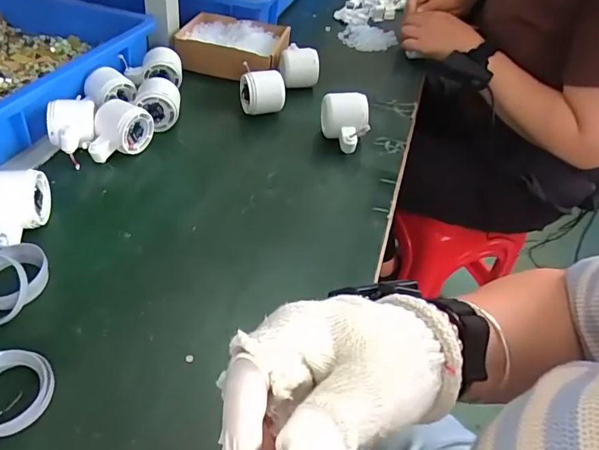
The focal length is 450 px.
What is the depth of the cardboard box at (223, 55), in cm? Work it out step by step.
Opposite edges: (173, 36), (280, 55)
True span ≈ 18.8 cm
Span in pixels = √((280 - 173)² + (55 - 36)²) = 109 px
Depth = focal length · true span / span in pixels = 450 · 18.8 / 109 = 77.6 cm
